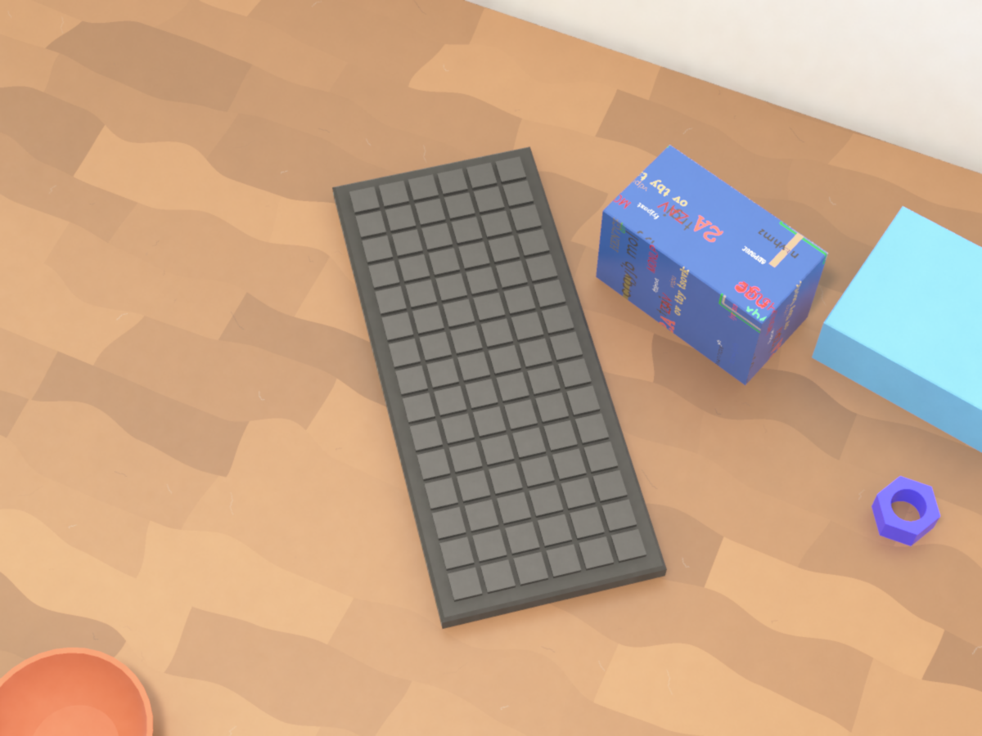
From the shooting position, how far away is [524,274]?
105.1 cm

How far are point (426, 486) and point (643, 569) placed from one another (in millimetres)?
132

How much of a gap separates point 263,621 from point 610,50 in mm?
457

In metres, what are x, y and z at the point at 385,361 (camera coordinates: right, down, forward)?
(-0.063, -0.004, 1.025)

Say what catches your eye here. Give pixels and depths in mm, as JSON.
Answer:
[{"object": "keyboard", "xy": [493, 389], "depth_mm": 1012}]

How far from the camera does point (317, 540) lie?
3.229 feet

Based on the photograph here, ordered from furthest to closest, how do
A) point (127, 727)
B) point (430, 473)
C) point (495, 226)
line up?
1. point (495, 226)
2. point (430, 473)
3. point (127, 727)

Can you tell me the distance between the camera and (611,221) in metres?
1.01

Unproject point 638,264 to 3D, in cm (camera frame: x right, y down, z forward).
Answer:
(8.8, -6.2, 101.9)

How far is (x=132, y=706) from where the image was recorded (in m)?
0.92

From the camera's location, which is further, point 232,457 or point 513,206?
point 513,206

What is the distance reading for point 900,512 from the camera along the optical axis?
3.258 ft

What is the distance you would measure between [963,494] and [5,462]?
562mm

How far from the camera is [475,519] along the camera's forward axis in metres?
0.97

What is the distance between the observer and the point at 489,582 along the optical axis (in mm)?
954

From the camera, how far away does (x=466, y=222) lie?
3.508 feet

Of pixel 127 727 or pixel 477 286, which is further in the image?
pixel 477 286

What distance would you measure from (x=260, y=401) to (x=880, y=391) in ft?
1.22
